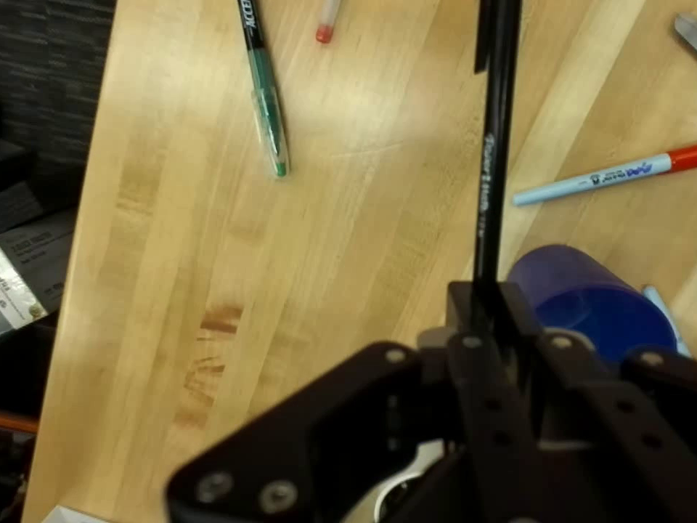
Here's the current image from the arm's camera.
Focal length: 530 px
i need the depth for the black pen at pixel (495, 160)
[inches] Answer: 5.9
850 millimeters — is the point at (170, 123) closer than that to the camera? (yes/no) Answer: Yes
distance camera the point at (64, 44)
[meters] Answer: 1.392
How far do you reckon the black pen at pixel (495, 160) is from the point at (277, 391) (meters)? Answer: 0.309
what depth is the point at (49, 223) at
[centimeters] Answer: 130.5
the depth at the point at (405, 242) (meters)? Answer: 0.354
